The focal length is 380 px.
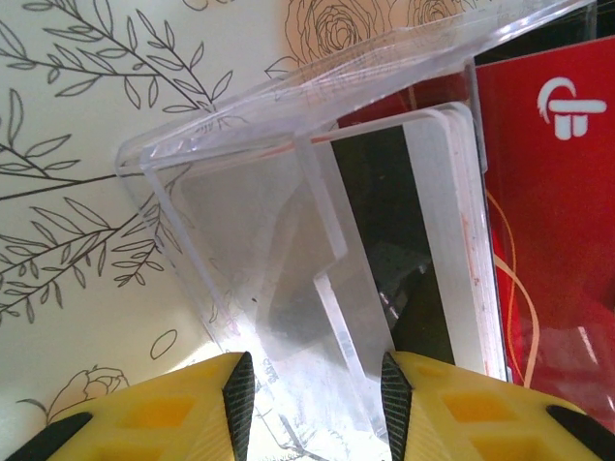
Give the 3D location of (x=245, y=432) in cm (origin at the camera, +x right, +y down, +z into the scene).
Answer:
(-1.4, 4.6, 8.5)

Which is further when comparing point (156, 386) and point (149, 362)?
point (149, 362)

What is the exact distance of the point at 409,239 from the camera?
0.081 m

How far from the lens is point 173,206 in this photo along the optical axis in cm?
9.0

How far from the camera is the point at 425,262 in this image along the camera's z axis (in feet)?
0.270

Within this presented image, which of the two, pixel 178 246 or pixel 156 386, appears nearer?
pixel 156 386

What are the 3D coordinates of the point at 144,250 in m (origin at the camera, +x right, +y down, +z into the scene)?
(-0.038, 0.005, 0.088)

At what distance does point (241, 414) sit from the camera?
8.1 cm

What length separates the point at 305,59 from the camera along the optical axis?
103mm

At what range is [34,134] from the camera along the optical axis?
0.072 metres

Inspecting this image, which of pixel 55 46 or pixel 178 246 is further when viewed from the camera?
pixel 178 246

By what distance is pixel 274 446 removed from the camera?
0.123 m

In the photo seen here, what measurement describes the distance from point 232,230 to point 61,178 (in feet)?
0.121

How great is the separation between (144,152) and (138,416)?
2.11 inches

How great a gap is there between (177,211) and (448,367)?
70 millimetres

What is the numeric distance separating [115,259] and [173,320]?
21mm

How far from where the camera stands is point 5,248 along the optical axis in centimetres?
7.2
